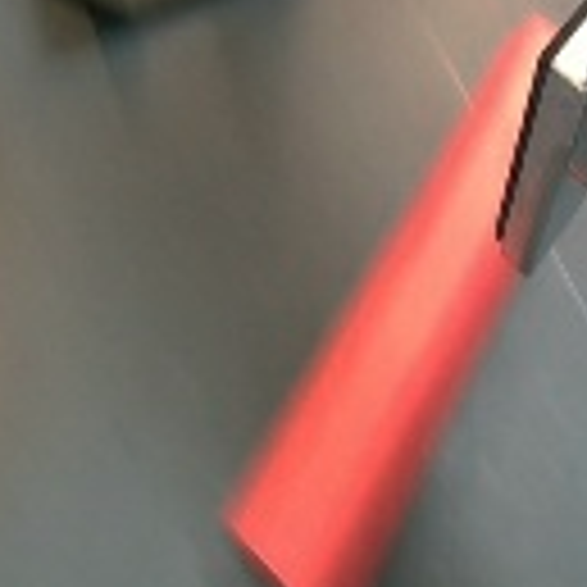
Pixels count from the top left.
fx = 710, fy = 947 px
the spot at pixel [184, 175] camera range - 23.8 centimeters
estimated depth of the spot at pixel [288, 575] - 16.8 centimeters
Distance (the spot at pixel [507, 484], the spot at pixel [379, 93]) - 10.8 centimeters
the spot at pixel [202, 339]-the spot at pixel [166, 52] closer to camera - the spot at pixel [202, 339]
